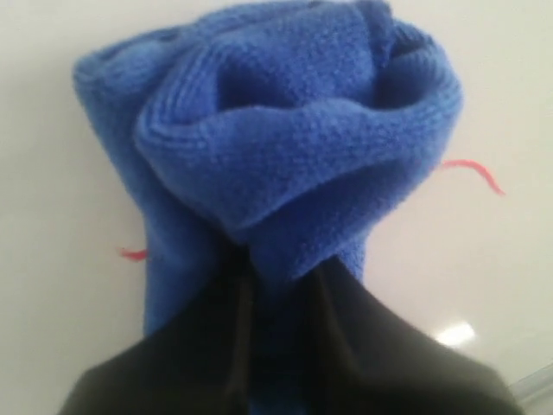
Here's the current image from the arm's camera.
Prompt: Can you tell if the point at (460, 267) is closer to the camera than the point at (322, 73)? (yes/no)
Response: no

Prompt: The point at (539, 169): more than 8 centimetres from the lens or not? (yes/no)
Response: yes

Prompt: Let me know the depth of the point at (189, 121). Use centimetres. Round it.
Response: approximately 10 centimetres

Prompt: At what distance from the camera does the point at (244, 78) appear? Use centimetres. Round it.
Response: approximately 10 centimetres

